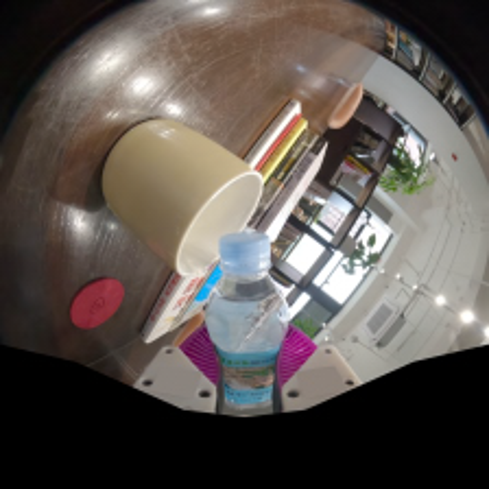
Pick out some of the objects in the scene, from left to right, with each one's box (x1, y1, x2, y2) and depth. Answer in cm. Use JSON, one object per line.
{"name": "red round coaster", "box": [70, 279, 124, 330], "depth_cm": 16.8}
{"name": "cream cup", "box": [103, 120, 262, 275], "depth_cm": 8.1}
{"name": "book", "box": [142, 273, 205, 343], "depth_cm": 30.4}
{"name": "book", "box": [244, 98, 301, 168], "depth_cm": 23.8}
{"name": "book", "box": [255, 114, 301, 170], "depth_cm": 26.3}
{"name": "book", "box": [255, 138, 327, 242], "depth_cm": 31.0}
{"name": "book", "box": [260, 118, 308, 181], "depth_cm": 26.6}
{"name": "green potted plant", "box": [343, 234, 380, 275], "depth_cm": 149.4}

